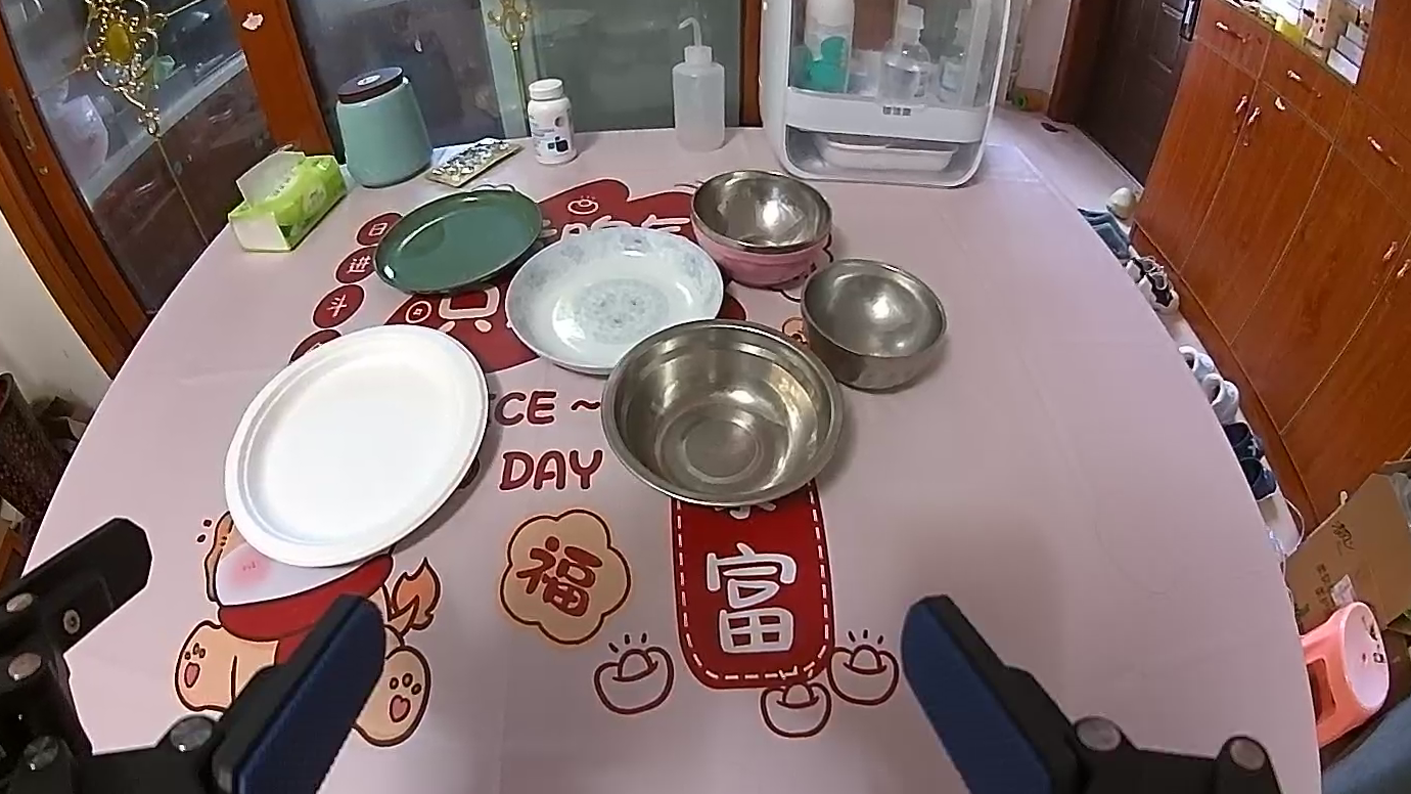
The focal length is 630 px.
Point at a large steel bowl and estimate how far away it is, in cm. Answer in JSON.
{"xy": [724, 412], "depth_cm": 44.3}
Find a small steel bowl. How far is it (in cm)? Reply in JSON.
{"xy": [872, 323], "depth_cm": 45.4}
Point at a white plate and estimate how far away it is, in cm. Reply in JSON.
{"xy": [356, 443], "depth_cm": 45.0}
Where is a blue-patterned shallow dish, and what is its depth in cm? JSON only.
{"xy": [615, 300], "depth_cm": 52.5}
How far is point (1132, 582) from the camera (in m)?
0.332
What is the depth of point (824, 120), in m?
0.575
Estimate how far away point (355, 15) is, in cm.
64.6
